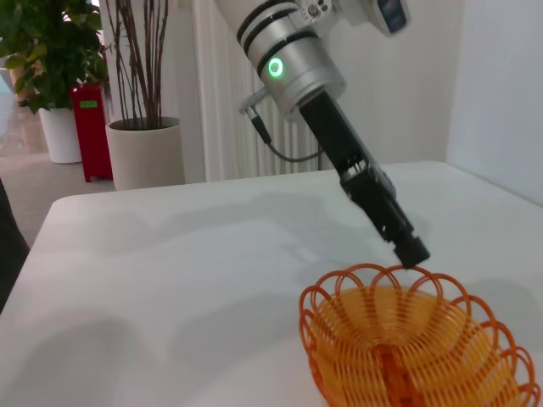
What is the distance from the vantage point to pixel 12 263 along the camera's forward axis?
1.293m

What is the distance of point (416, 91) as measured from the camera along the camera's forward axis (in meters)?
1.143

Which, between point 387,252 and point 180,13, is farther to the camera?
point 180,13

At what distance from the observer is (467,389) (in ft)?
0.986

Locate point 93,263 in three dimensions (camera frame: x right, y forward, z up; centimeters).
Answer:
(-17.7, 50.0, -5.7)

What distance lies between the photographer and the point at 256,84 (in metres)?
1.766

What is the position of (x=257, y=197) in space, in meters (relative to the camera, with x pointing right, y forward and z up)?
(-0.025, 0.668, 0.010)

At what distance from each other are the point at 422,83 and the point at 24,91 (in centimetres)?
307.5

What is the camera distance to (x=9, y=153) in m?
3.911

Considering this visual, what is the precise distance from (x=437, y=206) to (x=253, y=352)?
0.349 m

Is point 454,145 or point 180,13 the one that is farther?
point 180,13

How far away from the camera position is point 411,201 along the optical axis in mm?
637

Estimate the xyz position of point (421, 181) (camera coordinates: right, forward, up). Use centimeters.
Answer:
(20.0, 71.5, 3.3)

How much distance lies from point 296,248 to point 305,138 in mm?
1344

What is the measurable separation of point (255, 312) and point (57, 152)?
347.4 centimetres

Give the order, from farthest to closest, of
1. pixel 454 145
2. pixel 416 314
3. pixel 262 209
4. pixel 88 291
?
pixel 454 145
pixel 262 209
pixel 88 291
pixel 416 314

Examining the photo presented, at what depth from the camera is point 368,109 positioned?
4.604ft

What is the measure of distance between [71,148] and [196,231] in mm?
3234

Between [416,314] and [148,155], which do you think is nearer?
[416,314]

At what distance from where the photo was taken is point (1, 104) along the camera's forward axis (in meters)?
4.248

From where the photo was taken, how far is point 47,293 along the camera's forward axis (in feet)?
1.465

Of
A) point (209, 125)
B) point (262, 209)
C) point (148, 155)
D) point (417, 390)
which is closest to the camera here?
point (417, 390)

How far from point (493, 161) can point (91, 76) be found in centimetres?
309.6
